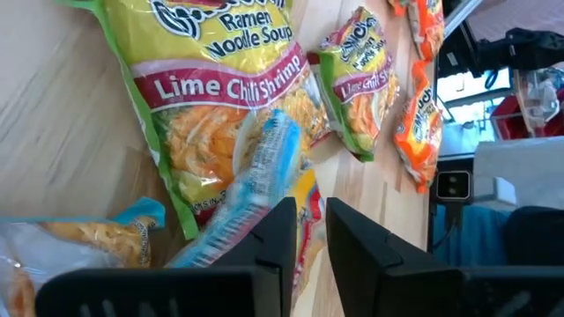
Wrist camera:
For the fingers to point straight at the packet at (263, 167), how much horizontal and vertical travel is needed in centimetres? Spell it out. two centimetres left, one centimetre up
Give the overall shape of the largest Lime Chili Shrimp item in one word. Rectangular
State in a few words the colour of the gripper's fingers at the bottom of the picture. Black
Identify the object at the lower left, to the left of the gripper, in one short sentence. It is a partly clear plastic packet with brownish contents and a blue edge.
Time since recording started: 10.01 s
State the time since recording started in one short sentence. The time since recording started is 10.01 s.
